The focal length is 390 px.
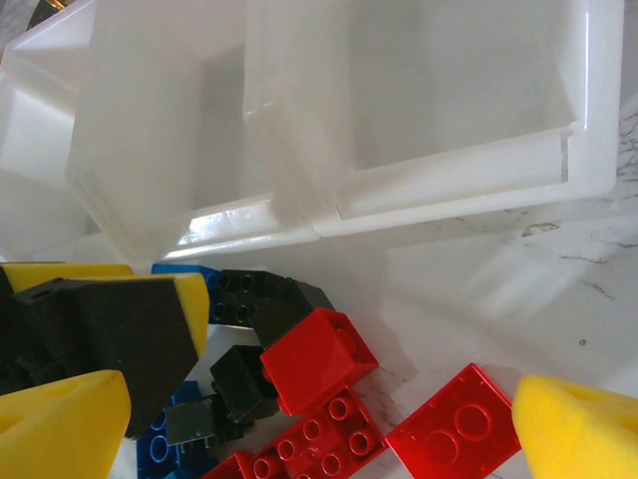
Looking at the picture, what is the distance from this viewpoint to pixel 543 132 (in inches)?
5.65

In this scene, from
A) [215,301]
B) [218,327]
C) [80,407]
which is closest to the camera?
[80,407]

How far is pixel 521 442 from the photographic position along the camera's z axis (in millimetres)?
91

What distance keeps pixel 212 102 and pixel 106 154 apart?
0.10 metres

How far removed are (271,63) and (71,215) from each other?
236mm

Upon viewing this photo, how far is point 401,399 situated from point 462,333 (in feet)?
0.14

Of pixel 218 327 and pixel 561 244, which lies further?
pixel 218 327

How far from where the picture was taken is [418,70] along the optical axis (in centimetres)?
22.0

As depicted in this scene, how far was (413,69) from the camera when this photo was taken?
222 millimetres

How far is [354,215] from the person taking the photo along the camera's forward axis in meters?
0.18

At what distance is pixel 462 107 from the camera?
0.666 feet

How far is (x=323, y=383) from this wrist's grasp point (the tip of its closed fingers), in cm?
7.9

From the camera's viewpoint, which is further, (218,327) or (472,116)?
(218,327)

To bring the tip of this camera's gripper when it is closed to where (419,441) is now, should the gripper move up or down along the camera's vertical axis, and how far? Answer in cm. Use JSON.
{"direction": "down", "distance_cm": 4.2}

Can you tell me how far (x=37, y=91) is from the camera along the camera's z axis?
29.7 centimetres

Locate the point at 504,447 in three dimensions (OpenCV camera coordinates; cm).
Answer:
(6.7, 7.4, 14.0)

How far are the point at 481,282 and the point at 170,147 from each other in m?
0.20

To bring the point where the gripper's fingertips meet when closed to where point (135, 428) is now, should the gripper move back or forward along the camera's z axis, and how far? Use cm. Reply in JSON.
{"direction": "forward", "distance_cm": 4.3}

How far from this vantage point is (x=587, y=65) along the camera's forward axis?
0.433 feet

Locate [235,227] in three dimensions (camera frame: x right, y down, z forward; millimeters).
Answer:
(-45, -9, 212)

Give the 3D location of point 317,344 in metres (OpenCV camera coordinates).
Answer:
(-0.001, 0.045, 0.173)

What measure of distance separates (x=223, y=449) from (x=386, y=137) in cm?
19.5

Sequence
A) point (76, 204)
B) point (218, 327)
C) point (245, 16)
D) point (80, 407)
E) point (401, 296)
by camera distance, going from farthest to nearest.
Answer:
1. point (76, 204)
2. point (245, 16)
3. point (218, 327)
4. point (401, 296)
5. point (80, 407)

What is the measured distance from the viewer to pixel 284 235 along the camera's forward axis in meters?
0.21

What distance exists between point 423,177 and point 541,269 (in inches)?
2.59

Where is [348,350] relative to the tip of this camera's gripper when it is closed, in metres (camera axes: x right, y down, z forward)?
(0.012, 0.010, 0.076)

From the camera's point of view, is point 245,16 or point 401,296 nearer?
point 401,296
